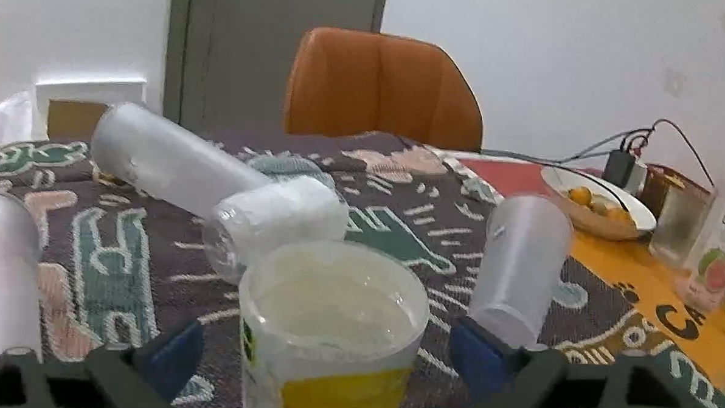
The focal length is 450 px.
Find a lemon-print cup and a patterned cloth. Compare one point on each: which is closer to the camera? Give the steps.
Lemon-print cup: at (334, 318), depth ≈ 13.4 cm
Patterned cloth: at (409, 208), depth ≈ 51.1 cm
Depths: 13.4 < 51.1
Closer to the camera: lemon-print cup
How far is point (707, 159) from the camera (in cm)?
67.5
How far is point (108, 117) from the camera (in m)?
0.403
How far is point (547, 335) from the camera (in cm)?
33.6
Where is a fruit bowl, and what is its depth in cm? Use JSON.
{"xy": [621, 227], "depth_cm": 53.9}
